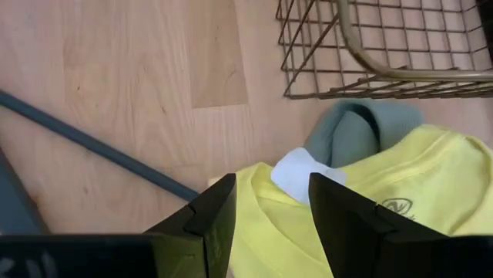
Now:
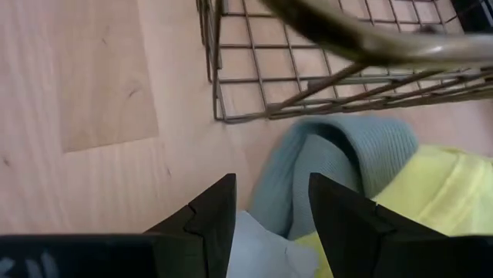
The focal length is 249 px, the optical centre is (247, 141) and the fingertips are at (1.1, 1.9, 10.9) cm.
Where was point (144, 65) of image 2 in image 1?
[239, 55]
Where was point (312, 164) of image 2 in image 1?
[346, 131]
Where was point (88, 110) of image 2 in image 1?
[206, 82]
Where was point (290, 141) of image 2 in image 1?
[332, 115]
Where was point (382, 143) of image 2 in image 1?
[397, 120]
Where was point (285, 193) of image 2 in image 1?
[326, 148]
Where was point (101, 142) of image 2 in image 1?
[214, 104]
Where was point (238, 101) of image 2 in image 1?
[299, 84]
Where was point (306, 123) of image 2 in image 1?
[345, 103]
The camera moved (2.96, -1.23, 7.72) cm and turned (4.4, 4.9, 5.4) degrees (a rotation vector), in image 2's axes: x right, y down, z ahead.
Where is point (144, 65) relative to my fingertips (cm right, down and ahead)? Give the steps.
Match in image 1: (239, 55)
Lens distortion: small
Without the rotation = (239, 55) rotated by (-4.4, -4.9, -5.4) degrees = (211, 77)
Shift in x = 211 - 144 = 67 px
Pixels from centre = 211 - 247 = -36 px
Depth = (focal length · move right - pixels from centre · move ahead) / shift = (249 · 2.96 - (-36) · 7.72) / 67 = (737.04 - (-277.92)) / 67 = 1014.96 / 67 = 15.1 cm
Right of the camera = (x - centre x) · depth / focal length = (144 - 247) · 15.1 / 249 = -6.2 cm
Down from the camera = (y - centre y) · depth / focal length = (65 - 141) · 15.1 / 249 = -4.6 cm
Offset = (right, down, depth) - fingertips = (-6.2, -4.6, 15.1) - (1.1, 1.9, 10.9) = (-7.3, -6.5, 4.2) cm
Between the fingers? no
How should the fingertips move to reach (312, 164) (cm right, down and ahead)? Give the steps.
Match in image 1: (346, 131)
Lens distortion: small
Without the rotation = (346, 131) rotated by (-4.4, -4.9, -5.4) degrees = (322, 142)
Shift in y = 142 - 164 = -22 px
Pixels from centre = 142 - 141 = 1 px
Depth = (focal length · move down - pixels from centre · move ahead) / shift = (249 · (-1.23) - 1 · 7.72) / (-22) = (-306.27 - 7.72) / (-22) = -313.99 / (-22) = 14.3 cm
Right of the camera = (x - centre x) · depth / focal length = (312 - 247) · 14.3 / 249 = 3.7 cm
Down from the camera = (y - centre y) · depth / focal length = (164 - 141) · 14.3 / 249 = 1.3 cm
Offset = (right, down, depth) - fingertips = (3.7, 1.3, 14.3) - (1.1, 1.9, 10.9) = (2.6, -0.6, 3.4) cm
Between the fingers? no
